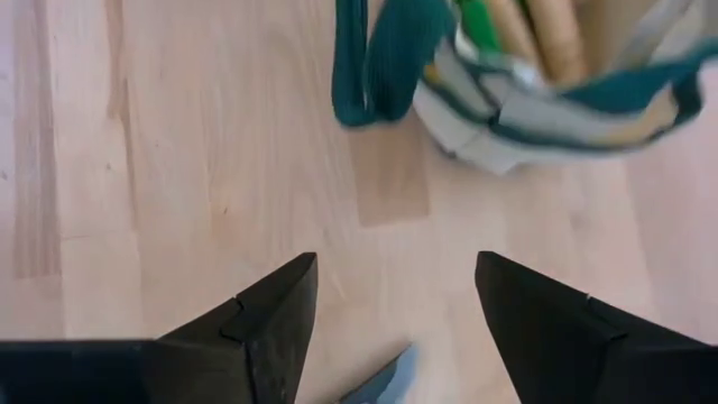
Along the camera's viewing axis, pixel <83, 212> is 0.230 m out.
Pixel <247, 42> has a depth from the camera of 0.249 m.
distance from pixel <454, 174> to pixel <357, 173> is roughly 0.066 m
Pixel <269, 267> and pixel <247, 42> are 0.154 m apart.
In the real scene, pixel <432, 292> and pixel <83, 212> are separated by 0.230 m, point to point.
